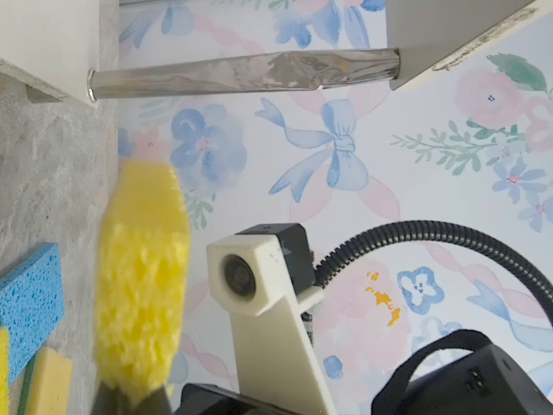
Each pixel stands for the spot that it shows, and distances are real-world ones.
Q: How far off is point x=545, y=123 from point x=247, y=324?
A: roughly 72.1 centimeters
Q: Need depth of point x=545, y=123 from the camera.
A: roughly 81.8 centimeters
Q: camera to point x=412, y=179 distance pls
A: roughly 80.7 centimeters
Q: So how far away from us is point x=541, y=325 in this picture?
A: roughly 79.9 centimeters
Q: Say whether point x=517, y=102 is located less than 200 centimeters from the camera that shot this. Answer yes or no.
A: yes
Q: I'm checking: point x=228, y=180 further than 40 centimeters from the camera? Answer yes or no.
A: yes
